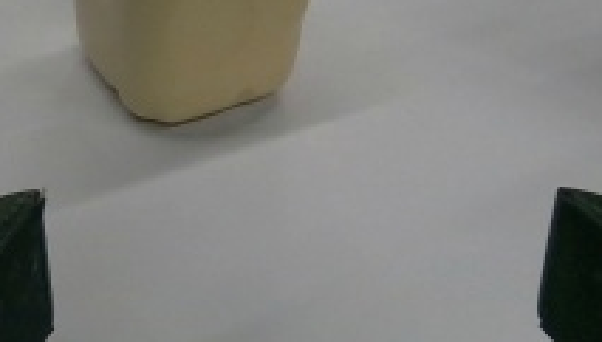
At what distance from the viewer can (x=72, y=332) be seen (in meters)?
0.182

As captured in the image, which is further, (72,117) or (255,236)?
(72,117)

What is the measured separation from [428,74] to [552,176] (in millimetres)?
80

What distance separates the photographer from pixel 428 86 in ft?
1.035

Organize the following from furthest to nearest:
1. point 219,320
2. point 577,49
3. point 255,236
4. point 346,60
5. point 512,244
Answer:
point 577,49
point 346,60
point 512,244
point 255,236
point 219,320

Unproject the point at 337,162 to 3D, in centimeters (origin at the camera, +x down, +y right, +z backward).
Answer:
(-0.3, 1.4, -26.2)

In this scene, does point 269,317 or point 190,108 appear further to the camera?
point 190,108

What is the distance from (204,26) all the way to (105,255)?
0.295ft

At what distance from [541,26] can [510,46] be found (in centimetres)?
3.9

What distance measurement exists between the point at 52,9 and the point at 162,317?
0.624 ft

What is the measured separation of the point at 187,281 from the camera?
204mm

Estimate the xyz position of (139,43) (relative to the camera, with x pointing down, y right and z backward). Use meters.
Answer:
(-0.047, -0.060, -0.223)

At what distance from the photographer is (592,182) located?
28.4 cm

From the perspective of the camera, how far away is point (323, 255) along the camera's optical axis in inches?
8.83

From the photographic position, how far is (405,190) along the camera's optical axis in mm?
257

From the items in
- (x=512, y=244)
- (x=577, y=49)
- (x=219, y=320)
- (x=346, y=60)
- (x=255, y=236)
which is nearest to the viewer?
(x=219, y=320)

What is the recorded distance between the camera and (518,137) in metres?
0.298

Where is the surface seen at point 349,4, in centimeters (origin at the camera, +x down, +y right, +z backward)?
(-9.6, 2.6, -36.2)

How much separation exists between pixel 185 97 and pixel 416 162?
10.3 centimetres

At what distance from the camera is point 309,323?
202mm

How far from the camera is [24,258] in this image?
0.270 feet

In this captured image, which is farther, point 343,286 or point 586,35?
point 586,35

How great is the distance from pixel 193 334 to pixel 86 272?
0.043 meters
